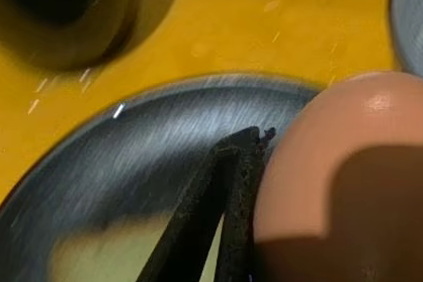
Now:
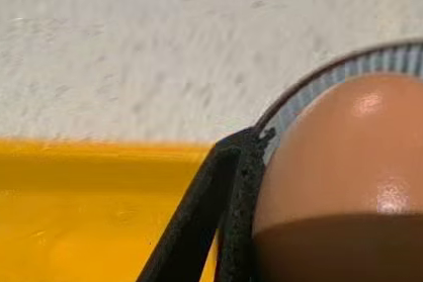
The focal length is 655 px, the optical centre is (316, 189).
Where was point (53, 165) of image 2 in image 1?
out of view
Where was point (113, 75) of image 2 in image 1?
out of view
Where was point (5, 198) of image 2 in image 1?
out of view
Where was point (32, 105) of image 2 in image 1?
out of view
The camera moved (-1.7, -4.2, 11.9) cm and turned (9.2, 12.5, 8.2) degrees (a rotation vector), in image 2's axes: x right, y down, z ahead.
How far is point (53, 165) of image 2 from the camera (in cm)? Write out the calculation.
Match in image 1: out of view, so can't triangulate
Depth by eye ≈ 18.1 cm
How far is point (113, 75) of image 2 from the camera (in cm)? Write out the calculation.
Match in image 1: out of view, so can't triangulate
Depth by eye ≈ 22.0 cm
